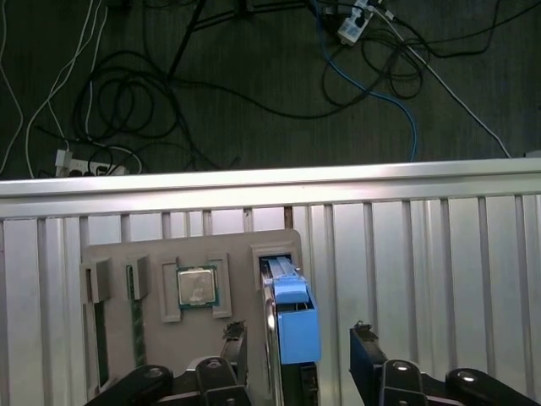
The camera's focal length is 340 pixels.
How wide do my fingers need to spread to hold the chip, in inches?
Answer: 1.4 inches
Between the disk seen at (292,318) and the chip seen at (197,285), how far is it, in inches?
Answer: 6.1 inches
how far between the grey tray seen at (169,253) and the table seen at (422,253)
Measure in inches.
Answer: 9.7 inches
